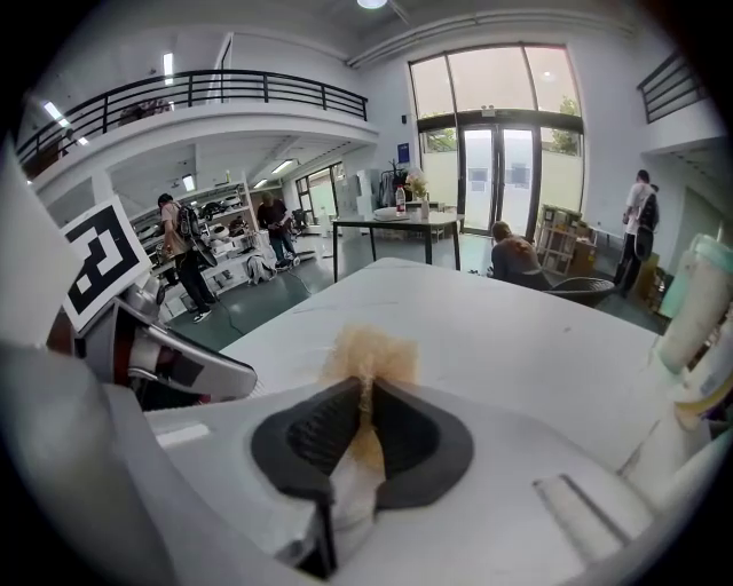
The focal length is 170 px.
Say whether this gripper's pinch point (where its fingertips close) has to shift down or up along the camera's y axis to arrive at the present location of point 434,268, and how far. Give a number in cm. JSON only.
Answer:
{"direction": "up", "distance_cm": 10.2}

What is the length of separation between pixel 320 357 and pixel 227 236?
318.6 cm

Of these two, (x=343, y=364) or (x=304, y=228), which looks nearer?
(x=343, y=364)

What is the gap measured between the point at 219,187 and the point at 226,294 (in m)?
1.69

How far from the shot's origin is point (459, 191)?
11.041 feet

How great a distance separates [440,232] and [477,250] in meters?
0.84

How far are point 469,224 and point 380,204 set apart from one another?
2.26 meters

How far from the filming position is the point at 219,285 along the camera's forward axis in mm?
2579

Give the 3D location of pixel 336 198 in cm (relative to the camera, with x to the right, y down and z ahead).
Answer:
(-97.0, -289.9, 492.5)

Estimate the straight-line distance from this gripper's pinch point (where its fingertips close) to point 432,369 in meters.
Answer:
0.09

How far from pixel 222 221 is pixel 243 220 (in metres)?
0.42

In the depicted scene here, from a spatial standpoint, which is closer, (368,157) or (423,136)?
(423,136)

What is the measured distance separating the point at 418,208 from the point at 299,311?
3.90 metres

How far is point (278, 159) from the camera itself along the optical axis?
369.6 cm

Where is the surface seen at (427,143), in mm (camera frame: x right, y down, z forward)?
(1451, -3575, 3268)

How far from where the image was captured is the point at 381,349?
0.367 feet

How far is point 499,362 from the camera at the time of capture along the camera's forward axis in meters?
0.14

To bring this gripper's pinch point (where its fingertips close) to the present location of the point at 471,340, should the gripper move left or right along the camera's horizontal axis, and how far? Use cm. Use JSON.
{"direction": "right", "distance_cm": 12.5}

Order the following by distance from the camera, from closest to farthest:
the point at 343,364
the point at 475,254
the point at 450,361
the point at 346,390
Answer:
the point at 346,390 < the point at 343,364 < the point at 450,361 < the point at 475,254

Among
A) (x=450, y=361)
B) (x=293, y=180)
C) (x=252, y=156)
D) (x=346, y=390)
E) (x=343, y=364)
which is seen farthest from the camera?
(x=293, y=180)

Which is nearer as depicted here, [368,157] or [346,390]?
[346,390]

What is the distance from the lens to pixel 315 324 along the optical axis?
9.08 inches

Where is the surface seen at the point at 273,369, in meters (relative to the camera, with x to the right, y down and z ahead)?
(-0.106, 0.087, 0.170)

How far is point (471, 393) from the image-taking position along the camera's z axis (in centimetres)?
12.6

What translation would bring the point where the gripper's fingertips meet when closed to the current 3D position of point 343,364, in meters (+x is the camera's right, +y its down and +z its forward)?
(-0.011, 0.000, 0.012)

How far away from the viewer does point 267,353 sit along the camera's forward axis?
0.626 feet

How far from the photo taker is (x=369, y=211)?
434.9 centimetres
